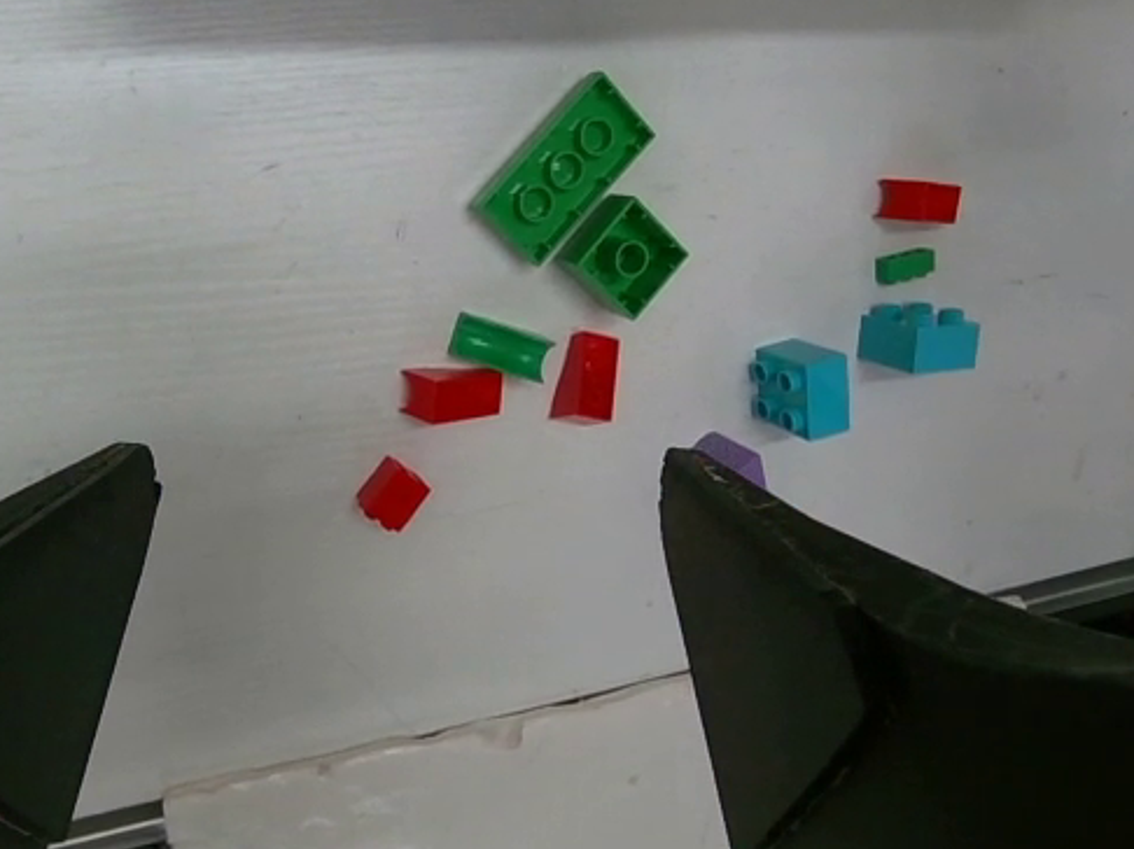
The red lego @ (589, 372) lies at a distance from the green brick @ (596, 134) of about 8.6 centimeters.
Based on the photo, the length of the green brick @ (596, 134) is estimated at 6.7 centimeters.
